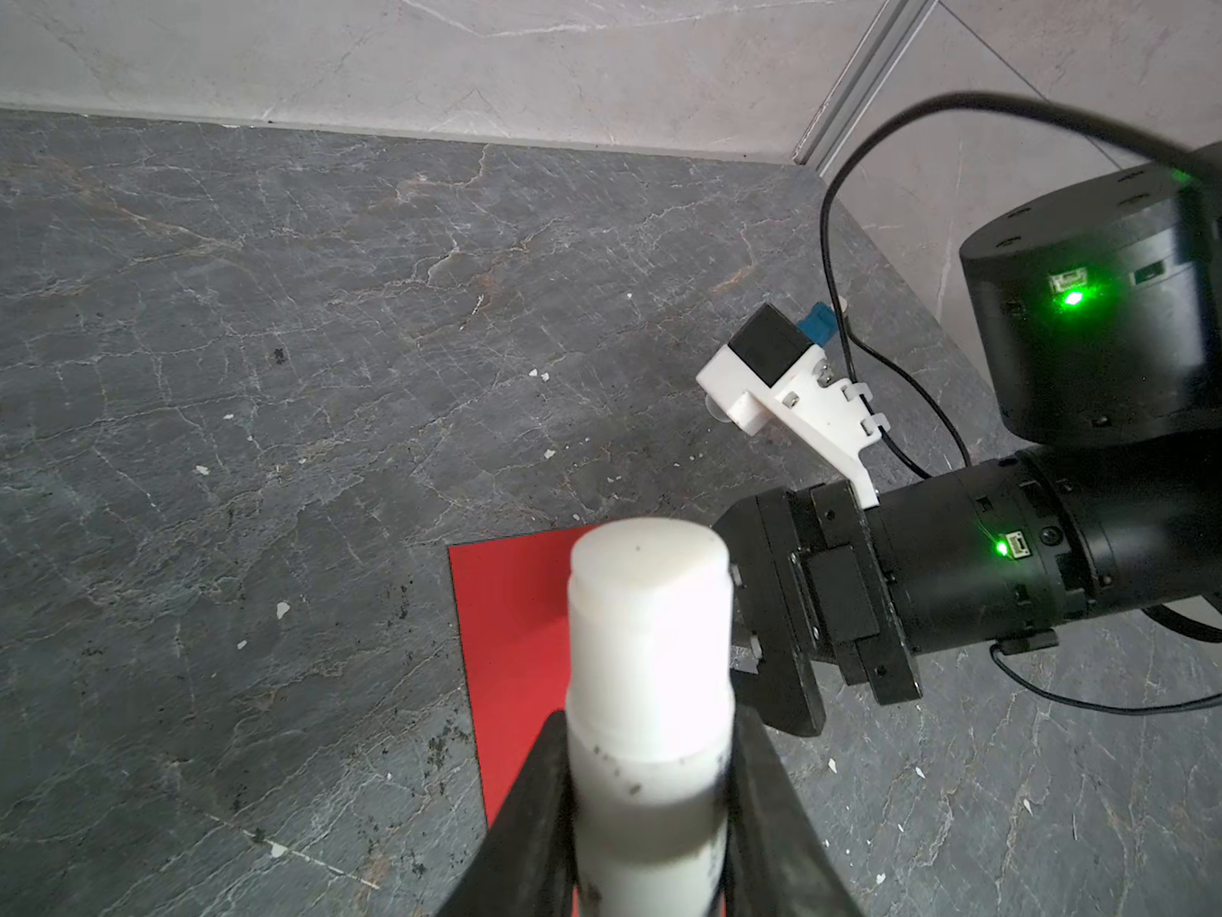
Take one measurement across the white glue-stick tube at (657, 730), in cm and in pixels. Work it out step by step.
Actual size ≈ 2.3 cm
Edges: (568, 730), (731, 730)
Size in pixels = 731 − 568 = 163 px
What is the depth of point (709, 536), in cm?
7.6
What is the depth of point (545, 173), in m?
0.430
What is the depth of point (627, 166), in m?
0.484
